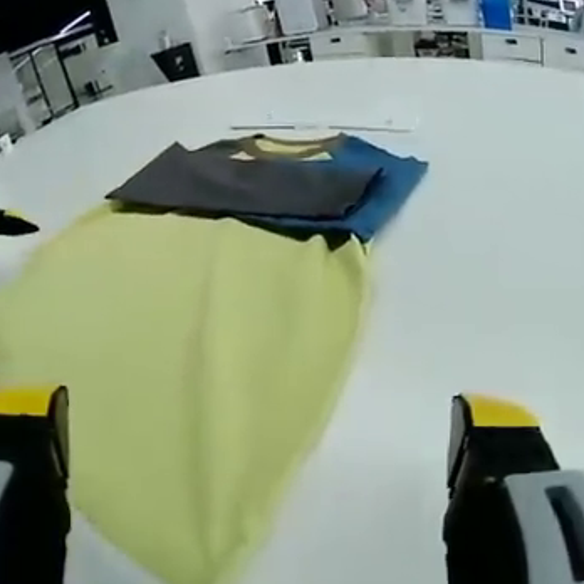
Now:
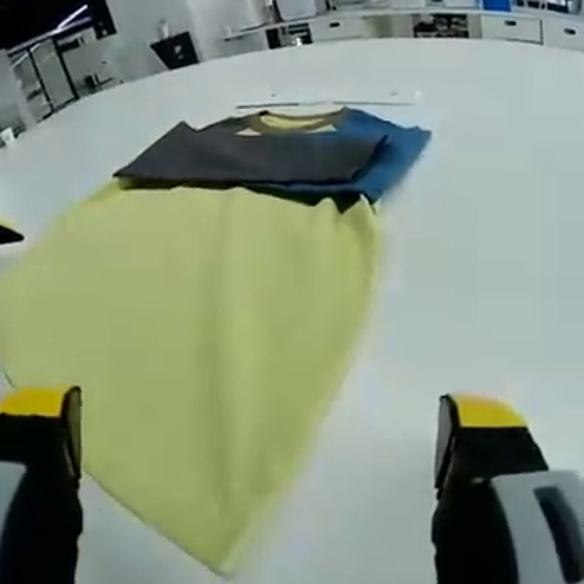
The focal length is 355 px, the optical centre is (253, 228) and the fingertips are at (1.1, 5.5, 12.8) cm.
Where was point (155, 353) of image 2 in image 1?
[141, 387]
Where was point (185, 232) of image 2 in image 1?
[174, 262]
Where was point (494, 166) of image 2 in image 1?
[490, 202]
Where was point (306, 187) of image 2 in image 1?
[296, 222]
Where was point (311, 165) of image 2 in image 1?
[302, 198]
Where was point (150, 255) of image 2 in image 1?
[138, 286]
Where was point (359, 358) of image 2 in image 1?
[343, 405]
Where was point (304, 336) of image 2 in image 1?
[288, 381]
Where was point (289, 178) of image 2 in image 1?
[280, 212]
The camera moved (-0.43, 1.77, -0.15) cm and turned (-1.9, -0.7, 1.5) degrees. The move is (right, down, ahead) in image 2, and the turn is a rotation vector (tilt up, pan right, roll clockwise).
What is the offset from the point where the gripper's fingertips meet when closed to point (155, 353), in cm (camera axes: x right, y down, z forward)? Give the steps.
In image 1: (141, 387)
Lens distortion: too large to triangulate
Estimated depth ≈ 19.3 cm
Right of the camera ≈ -5.7 cm
Down from the camera ≈ 7.3 cm
From the fingertips = (right, down, depth) - fingertips = (-5.7, 7.3, 19.3) - (1.1, 5.5, 12.8) = (-6.8, 1.8, 6.5) cm
Between the fingers? no
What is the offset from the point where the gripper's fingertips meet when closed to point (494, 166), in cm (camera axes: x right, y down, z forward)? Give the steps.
In image 1: (490, 202)
Lens distortion: too large to triangulate
Estimated depth ≈ 25.2 cm
Right of the camera ≈ 20.8 cm
Down from the camera ≈ -5.3 cm
From the fingertips = (right, down, depth) - fingertips = (20.8, -5.3, 25.2) - (1.1, 5.5, 12.8) = (19.7, -10.8, 12.4) cm
Between the fingers? no
